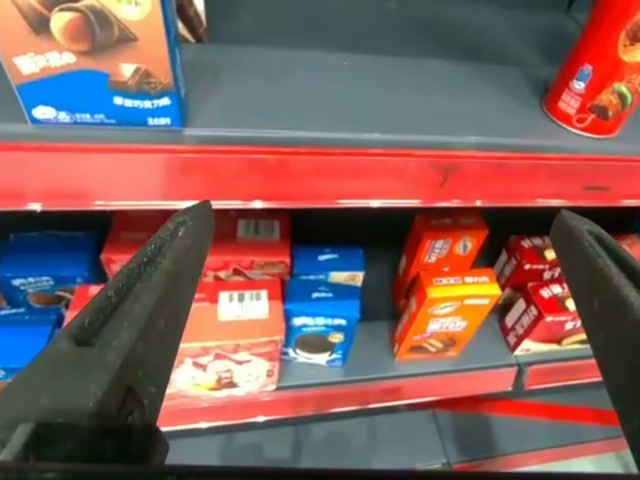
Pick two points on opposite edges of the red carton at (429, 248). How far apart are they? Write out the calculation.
Real size ≈ 14.7 cm
Endpoints: (399, 267), (481, 218)
Apparent size = √((481 − 399)² + (267 − 218)²) = 96 px
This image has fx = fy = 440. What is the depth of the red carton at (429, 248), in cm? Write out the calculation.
Depth = focal length × real size / apparent size = 440 × 14.7 / 96 = 67.4 cm
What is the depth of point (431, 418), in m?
1.027
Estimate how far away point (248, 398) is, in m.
0.611
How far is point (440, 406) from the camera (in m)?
1.046
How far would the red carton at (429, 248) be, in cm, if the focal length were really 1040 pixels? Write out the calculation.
Depth = focal length × real size / apparent size = 1040 × 14.7 / 96 = 159.2 cm
